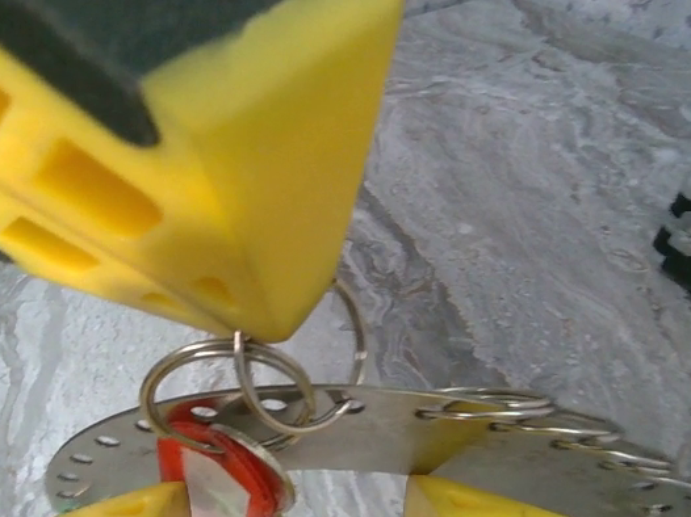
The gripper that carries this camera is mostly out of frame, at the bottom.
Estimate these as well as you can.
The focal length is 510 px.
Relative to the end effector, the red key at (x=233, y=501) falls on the left.
